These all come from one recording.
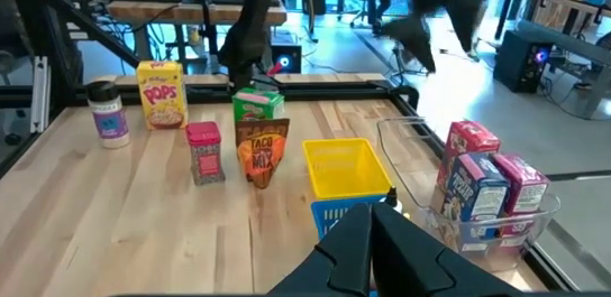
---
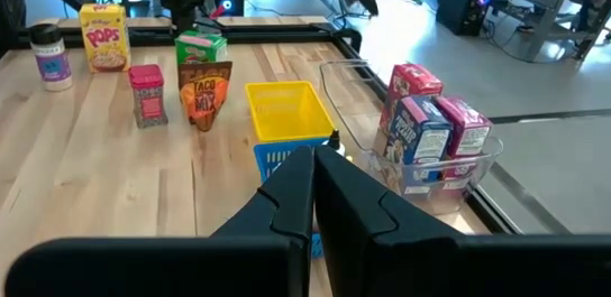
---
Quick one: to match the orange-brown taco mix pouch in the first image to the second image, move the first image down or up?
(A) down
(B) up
(B) up
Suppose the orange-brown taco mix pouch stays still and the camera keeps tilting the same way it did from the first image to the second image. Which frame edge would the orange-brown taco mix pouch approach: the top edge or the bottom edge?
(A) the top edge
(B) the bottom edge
(A) the top edge
